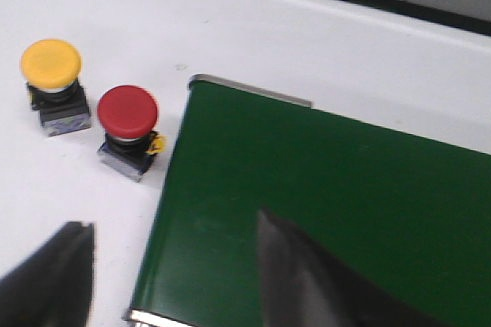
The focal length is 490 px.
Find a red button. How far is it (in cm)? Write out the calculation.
Location: (128, 110)
Opposite edges: (97, 112), (157, 112)
Size in pixels = 157 − 97 = 60 px
Actual size ≈ 3.7 cm
Depth = focal length × actual size / size in pixels = 490 × 3.7 / 60 = 30.2 cm
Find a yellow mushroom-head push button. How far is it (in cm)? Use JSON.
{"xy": [50, 62], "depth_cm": 31.5}
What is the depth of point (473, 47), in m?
0.439
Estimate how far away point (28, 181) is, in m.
0.356
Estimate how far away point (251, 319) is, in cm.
25.8
